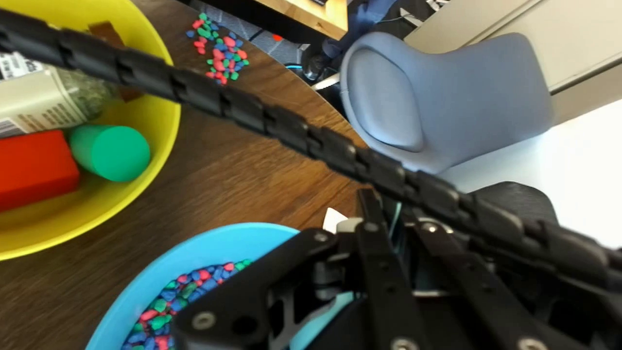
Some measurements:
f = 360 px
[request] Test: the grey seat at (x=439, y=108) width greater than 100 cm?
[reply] no
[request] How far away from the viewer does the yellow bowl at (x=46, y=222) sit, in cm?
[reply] 18.5 cm
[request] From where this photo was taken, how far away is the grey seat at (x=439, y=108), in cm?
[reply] 156.4 cm
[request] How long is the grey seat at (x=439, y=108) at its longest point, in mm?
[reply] 808 mm
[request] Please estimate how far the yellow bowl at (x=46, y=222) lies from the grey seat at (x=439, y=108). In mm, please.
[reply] 1575 mm
